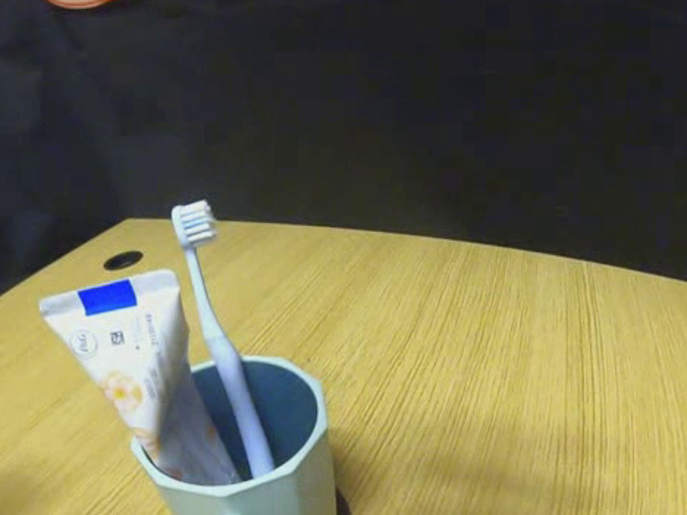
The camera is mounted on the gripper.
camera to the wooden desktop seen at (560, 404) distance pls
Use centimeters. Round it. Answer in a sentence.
From where the picture was taken, the wooden desktop seen at (560, 404) is about 24 cm away.

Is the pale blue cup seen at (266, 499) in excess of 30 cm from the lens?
no

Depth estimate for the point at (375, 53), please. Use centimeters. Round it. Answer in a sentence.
In camera coordinates, the point at (375, 53) has a depth of 36 cm.

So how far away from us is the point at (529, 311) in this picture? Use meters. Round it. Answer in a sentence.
From where the picture was taken, the point at (529, 311) is about 0.33 m away.

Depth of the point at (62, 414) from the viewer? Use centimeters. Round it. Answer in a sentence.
Looking through the camera, the point at (62, 414) is about 25 cm away.

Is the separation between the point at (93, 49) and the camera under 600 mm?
yes

